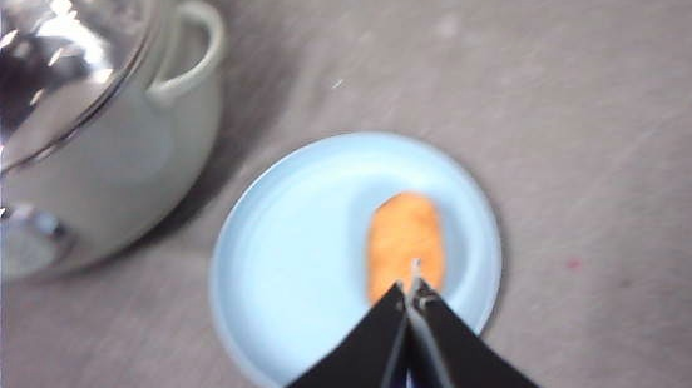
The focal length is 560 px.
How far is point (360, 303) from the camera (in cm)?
40.0
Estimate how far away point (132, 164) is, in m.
0.364
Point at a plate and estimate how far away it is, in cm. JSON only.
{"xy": [302, 250], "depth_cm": 42.0}
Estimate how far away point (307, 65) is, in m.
0.509
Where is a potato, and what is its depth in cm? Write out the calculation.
Position in the image: (404, 242)
Edges: (368, 249), (443, 246)
Apparent size = √((443 - 368)² + (249 - 246)²) = 75 px
True size ≈ 4.9 cm
Distance from the camera = focal length · true size / apparent size = 560 · 4.9 / 75 = 36.6 cm
